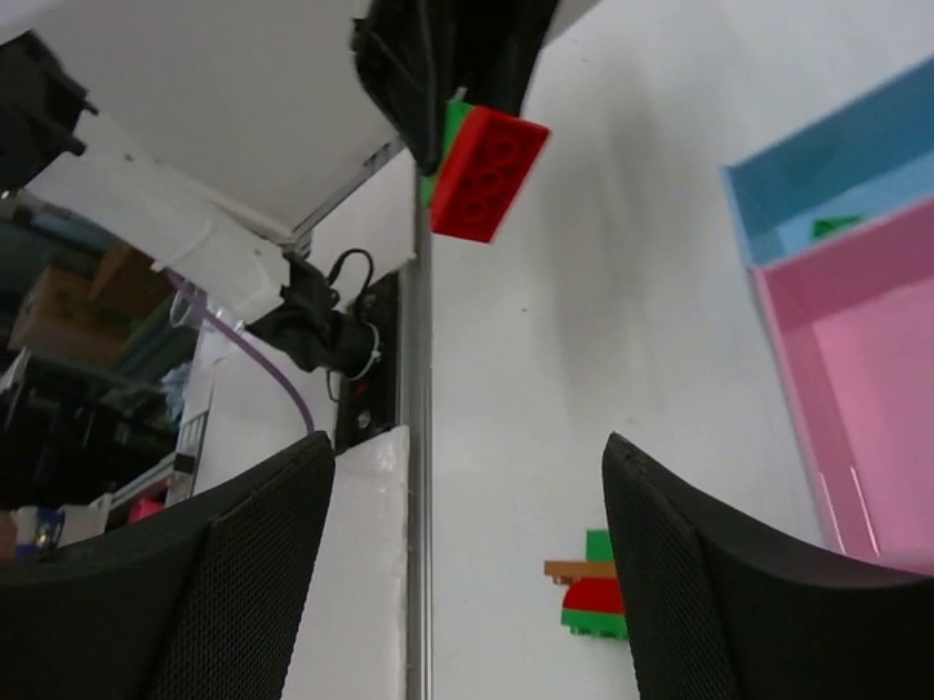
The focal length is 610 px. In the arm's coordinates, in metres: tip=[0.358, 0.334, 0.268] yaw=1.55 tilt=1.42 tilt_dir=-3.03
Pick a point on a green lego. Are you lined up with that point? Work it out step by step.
Green lego: at (456, 114)
Going straight down, the gripper lands at: (796, 577)
Error right in the picture ≈ -0.037 m
Error up in the picture ≈ 0.175 m
Picture right, in the arm's axes = (cos(yaw), sin(yaw)) = (cos(1.55), sin(1.55)) = (0.021, 1.000)
Picture up, in the arm's axes = (-sin(yaw), cos(yaw)) = (-1.000, 0.021)
Move = error right × picture right + error up × picture up = -0.037 × (0.021, 1.000) + 0.175 × (-1.000, 0.021) = (-0.176, -0.033) m
New position = tip + move = (0.358, 0.334) + (-0.176, -0.033) = (0.182, 0.301) m
Distance to move = √((-0.176)² + (-0.033)²) = 0.179 m
Lined up (within 0.02 m)? 0.179 ≥ 0.02, so no
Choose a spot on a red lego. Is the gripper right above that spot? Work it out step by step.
Red lego: at (497, 146)
Going straight down, the gripper lands at: (796, 577)
Error right in the picture ≈ -0.021 m
Error up in the picture ≈ 0.153 m
Picture right, in the arm's axes = (cos(yaw), sin(yaw)) = (cos(1.55), sin(1.55)) = (0.021, 1.000)
Picture up, in the arm's axes = (-sin(yaw), cos(yaw)) = (-1.000, 0.021)
Move = error right × picture right + error up × picture up = -0.021 × (0.021, 1.000) + 0.153 × (-1.000, 0.021) = (-0.153, -0.018) m
New position = tip + move = (0.358, 0.334) + (-0.153, -0.018) = (0.205, 0.316) m
Distance to move = √((-0.153)² + (-0.018)²) = 0.154 m
Lined up (within 0.02 m)? 0.154 ≥ 0.02, so no
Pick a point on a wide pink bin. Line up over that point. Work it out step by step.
Wide pink bin: at (877, 311)
Going straight down, the gripper lands at: (796, 577)
Error right in the picture ≈ 0.075 m
Error up in the picture ≈ 0.134 m
Picture right, in the arm's axes = (cos(yaw), sin(yaw)) = (cos(1.55), sin(1.55)) = (0.021, 1.000)
Picture up, in the arm's axes = (-sin(yaw), cos(yaw)) = (-1.000, 0.021)
Move = error right × picture right + error up × picture up = 0.075 × (0.021, 1.000) + 0.134 × (-1.000, 0.021) = (-0.132, 0.078) m
New position = tip + move = (0.358, 0.334) + (-0.132, 0.078) = (0.226, 0.412) m
Distance to move = √((-0.132)² + 0.078²) = 0.153 m
Lined up before the move (within 0.02 m)? 0.153 ≥ 0.02, so no
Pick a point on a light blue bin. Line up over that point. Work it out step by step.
Light blue bin: at (908, 139)
Going straight down, the gripper lands at: (796, 577)
Error right in the picture ≈ 0.118 m
Error up in the picture ≈ 0.215 m
Picture right, in the arm's axes = (cos(yaw), sin(yaw)) = (cos(1.55), sin(1.55)) = (0.021, 1.000)
Picture up, in the arm's axes = (-sin(yaw), cos(yaw)) = (-1.000, 0.021)
Move = error right × picture right + error up × picture up = 0.118 × (0.021, 1.000) + 0.215 × (-1.000, 0.021) = (-0.213, 0.123) m
New position = tip + move = (0.358, 0.334) + (-0.213, 0.123) = (0.145, 0.457) m
Distance to move = √((-0.213)² + 0.123²) = 0.246 m
Lined up before the move (within 0.02 m)? 0.246 ≥ 0.02, so no
